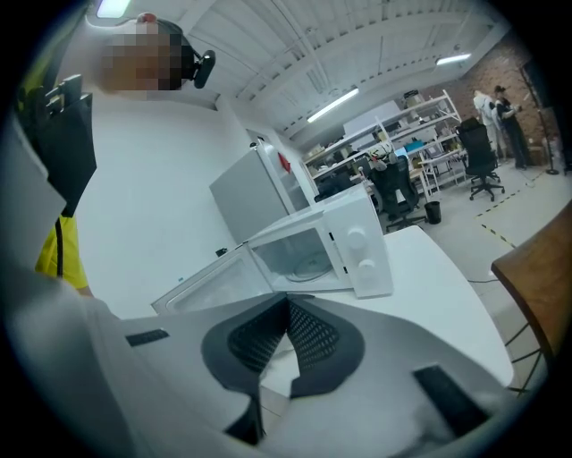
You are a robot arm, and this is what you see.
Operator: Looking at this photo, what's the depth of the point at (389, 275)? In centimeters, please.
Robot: 24.8 centimeters.
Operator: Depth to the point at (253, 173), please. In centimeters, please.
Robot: 80.7 centimeters.
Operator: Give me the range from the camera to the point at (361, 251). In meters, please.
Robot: 0.261 meters.
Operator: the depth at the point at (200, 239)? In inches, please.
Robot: 35.4 inches.
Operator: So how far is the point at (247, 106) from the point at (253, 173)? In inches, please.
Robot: 70.1 inches.
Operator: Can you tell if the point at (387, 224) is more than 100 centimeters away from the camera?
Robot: Yep.
